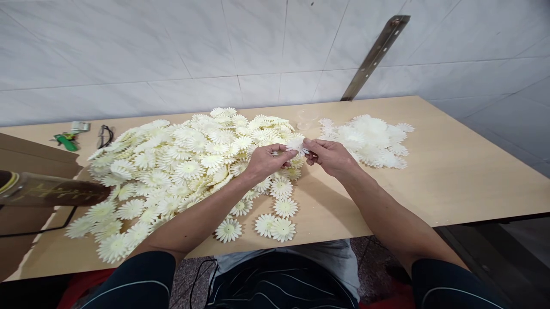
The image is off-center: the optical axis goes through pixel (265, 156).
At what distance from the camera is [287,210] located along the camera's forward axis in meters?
0.322

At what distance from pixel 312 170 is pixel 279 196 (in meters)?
0.135

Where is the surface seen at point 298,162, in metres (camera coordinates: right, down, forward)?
(0.095, 0.025, 0.389)

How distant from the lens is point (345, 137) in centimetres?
37.9

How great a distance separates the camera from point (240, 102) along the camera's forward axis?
1.848ft

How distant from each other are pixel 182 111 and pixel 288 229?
2.226 feet

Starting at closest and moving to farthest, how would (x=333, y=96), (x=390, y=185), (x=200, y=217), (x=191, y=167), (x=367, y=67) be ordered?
1. (x=200, y=217)
2. (x=191, y=167)
3. (x=390, y=185)
4. (x=367, y=67)
5. (x=333, y=96)

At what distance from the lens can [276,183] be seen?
0.354m

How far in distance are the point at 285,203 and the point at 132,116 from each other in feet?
2.403

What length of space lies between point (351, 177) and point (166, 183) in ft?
1.347

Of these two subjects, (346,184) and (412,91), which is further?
(412,91)

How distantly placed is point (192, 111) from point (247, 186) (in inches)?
20.83

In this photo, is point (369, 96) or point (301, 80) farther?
point (369, 96)

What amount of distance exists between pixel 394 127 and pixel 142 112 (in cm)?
97.1

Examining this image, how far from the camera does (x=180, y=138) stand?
0.319 metres

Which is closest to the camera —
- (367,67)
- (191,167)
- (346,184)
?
(346,184)

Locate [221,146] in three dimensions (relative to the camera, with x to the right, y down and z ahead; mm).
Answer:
(-115, -32, 347)

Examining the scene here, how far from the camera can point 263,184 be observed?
13.54 inches

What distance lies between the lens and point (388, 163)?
39.0cm

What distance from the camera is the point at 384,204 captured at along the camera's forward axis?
249 millimetres

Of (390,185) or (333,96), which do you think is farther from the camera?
(333,96)

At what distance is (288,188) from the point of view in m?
0.349

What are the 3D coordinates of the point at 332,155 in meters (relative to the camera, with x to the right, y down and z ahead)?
(0.132, -0.001, 0.262)
